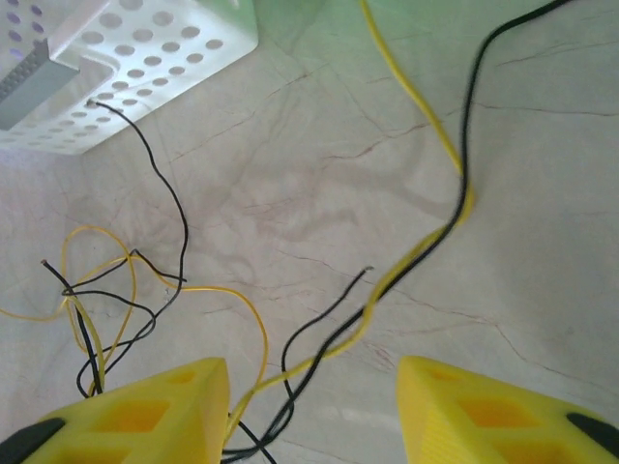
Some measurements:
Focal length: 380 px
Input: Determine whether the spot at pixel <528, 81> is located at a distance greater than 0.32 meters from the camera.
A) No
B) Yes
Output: A)
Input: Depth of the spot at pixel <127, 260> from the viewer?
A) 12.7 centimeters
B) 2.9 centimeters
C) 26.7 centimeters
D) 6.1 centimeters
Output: C)
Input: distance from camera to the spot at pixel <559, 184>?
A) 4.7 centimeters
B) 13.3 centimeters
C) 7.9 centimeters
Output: B)
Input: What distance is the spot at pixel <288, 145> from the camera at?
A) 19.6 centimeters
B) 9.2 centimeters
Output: A)
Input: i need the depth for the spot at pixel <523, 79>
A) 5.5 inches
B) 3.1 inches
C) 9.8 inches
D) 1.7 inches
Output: A)
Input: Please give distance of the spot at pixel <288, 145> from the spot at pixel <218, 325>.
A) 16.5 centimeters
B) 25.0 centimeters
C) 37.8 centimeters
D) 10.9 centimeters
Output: D)
